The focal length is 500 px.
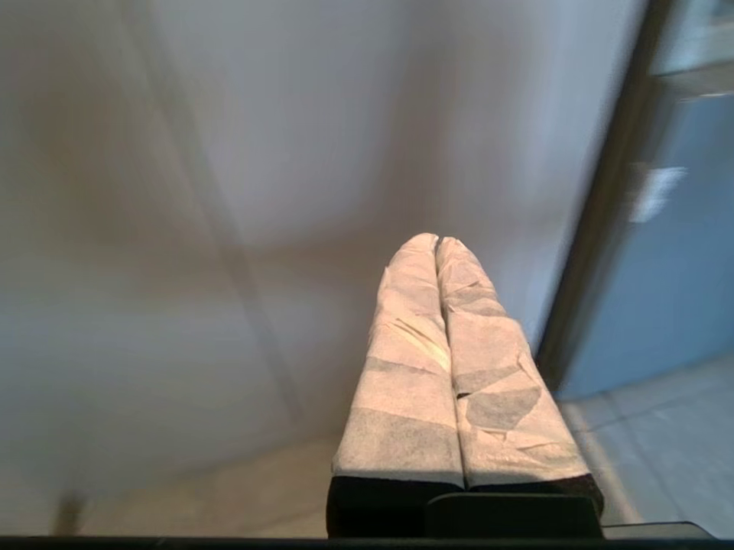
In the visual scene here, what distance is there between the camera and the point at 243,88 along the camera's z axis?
509 mm

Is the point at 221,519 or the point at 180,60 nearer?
the point at 180,60

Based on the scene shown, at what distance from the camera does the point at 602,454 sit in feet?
3.521

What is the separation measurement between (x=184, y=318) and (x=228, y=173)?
25.3cm

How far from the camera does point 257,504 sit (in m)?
1.038

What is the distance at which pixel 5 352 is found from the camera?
0.671 meters

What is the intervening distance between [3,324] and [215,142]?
0.362 m

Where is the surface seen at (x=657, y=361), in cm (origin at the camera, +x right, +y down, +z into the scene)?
(65.2, 19.4, 110.5)

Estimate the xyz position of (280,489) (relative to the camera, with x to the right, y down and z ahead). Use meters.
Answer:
(-0.181, 0.447, 1.058)

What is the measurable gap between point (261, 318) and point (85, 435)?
0.374 m

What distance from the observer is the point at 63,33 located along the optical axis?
436 millimetres

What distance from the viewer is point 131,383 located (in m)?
0.792

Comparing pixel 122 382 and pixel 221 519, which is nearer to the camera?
pixel 122 382

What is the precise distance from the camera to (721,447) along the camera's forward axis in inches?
42.03

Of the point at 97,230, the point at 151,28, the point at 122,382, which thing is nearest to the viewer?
the point at 151,28

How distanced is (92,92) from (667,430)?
123.0 cm

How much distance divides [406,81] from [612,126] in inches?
13.65

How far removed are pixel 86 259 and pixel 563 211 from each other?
0.666 m

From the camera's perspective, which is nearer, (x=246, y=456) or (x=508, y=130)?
(x=508, y=130)

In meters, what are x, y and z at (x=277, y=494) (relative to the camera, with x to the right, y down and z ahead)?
(-0.187, 0.455, 1.050)

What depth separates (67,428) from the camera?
0.825 metres

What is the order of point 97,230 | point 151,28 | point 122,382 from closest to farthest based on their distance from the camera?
1. point 151,28
2. point 97,230
3. point 122,382

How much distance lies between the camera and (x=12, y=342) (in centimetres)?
66.4
